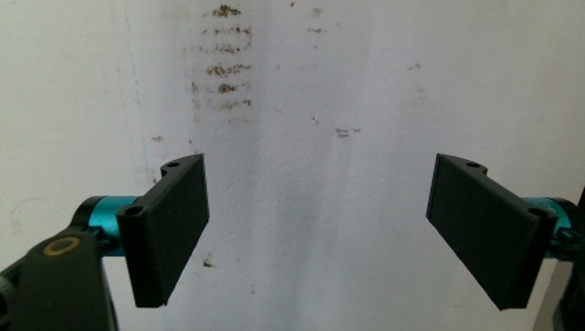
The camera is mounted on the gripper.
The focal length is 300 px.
**is the surface at [253, 254] nearer to camera compared to the surface at [377, 133]**
nope

**Which object lies further away from the lens, the surface at [8, 134] or the surface at [548, 33]?**
the surface at [8, 134]

**distance the surface at [253, 254] and the smudges located at [225, 68]
A rough figure will do. Don't use digits.**
fourteen centimetres

**How far back from the lens is the smudges located at [225, 68]? A rough figure will do. Don't use digits.**
nineteen centimetres

**Straight-line distance, the surface at [8, 134] to the surface at [377, 133]? A rough figure will do. Don't use digits.**
twenty-six centimetres

**Please estimate how far the surface at [475, 76] lies from the surface at [468, 15]. A rough figure will do. Don't use digits.**
four centimetres

